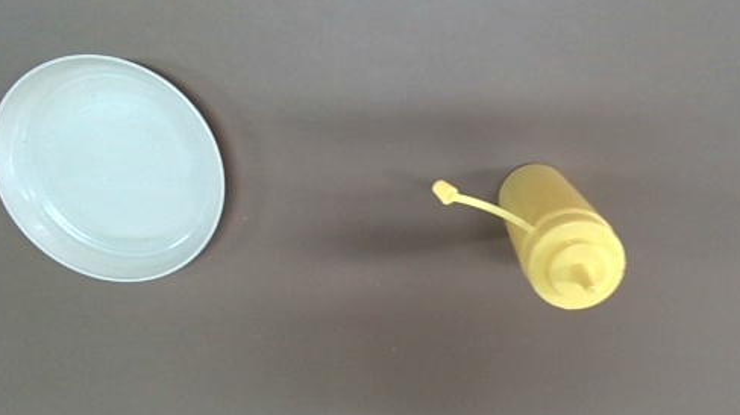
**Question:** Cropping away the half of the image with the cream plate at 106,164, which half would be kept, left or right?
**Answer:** Right.

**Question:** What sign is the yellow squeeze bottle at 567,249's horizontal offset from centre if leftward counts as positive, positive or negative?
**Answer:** Negative.

